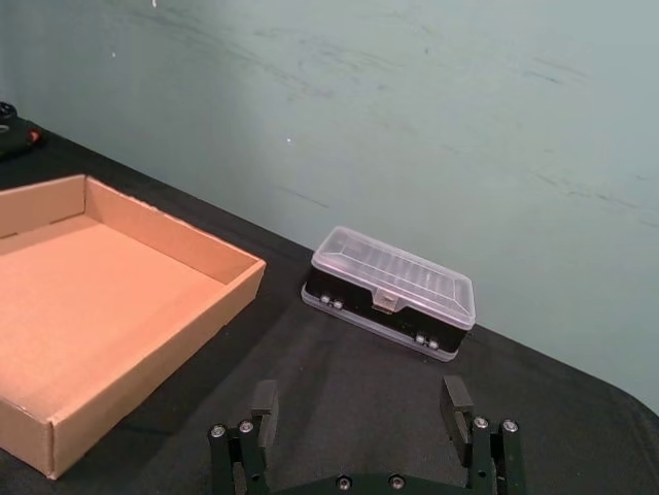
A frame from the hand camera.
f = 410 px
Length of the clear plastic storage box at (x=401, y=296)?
5.8 inches
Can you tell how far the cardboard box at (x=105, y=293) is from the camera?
12.3 inches
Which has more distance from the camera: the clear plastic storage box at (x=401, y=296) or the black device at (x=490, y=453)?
the clear plastic storage box
